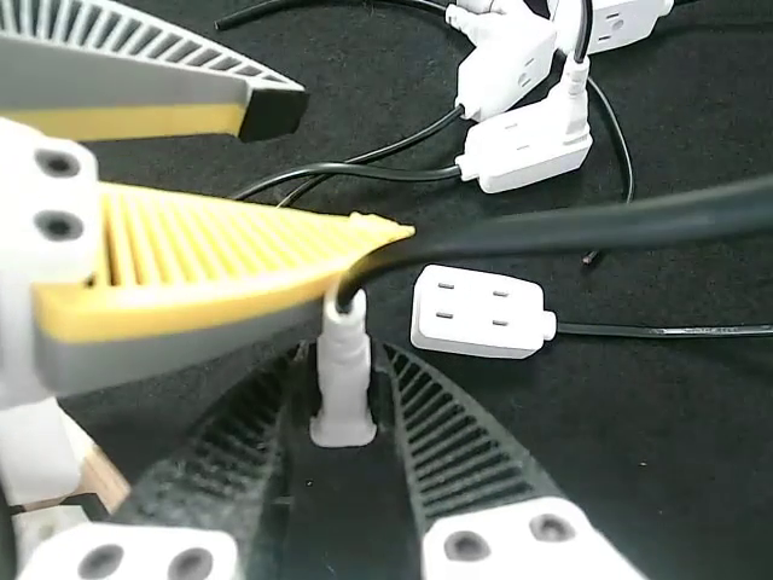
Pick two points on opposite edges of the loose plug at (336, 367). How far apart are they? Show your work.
True span ≈ 1.2 cm
Opposite edges: (317, 367), (371, 367)
Apparent span = 371 - 317 = 54 px
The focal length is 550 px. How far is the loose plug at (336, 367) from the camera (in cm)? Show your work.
Distance from the camera = focal length * true span / apparent span = 550 * 1.2 / 54 = 12.2 cm
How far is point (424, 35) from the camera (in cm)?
28.8
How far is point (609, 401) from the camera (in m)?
0.213
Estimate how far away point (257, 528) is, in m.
0.079
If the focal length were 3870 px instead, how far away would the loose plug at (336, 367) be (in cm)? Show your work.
Distance from the camera = focal length * true span / apparent span = 3870 * 1.2 / 54 = 86.0 cm
